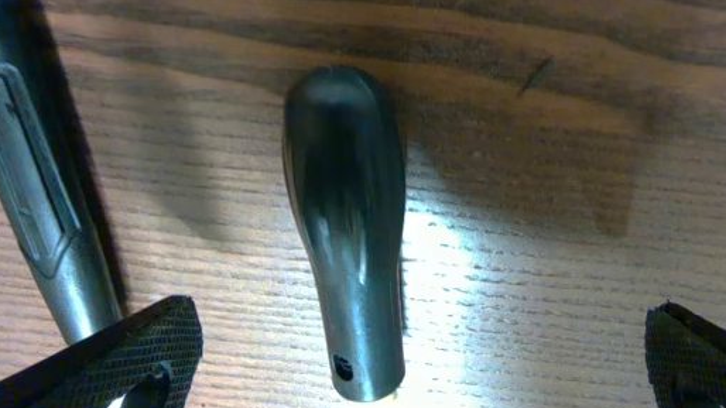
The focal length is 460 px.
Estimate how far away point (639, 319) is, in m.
0.119
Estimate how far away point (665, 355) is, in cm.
8.9
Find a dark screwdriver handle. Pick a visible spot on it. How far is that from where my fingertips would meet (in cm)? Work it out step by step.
Where the fingertips would meet: at (419, 325), depth: about 9.5 cm
Dark screwdriver handle: at (346, 247), depth: about 9.3 cm
Forward = object depth - fingertip depth = 9.3 - 9.5 = -0.2 cm
Right of the fingertips: about -1.5 cm
Down from the fingertips: about -1.7 cm
Total distance = sqrt(forward^2 + right^2 + down^2) = sqrt((-0.2)^2 + (-1.5)^2 + (-1.7)^2) = 2.3 cm
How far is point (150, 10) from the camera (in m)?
0.094
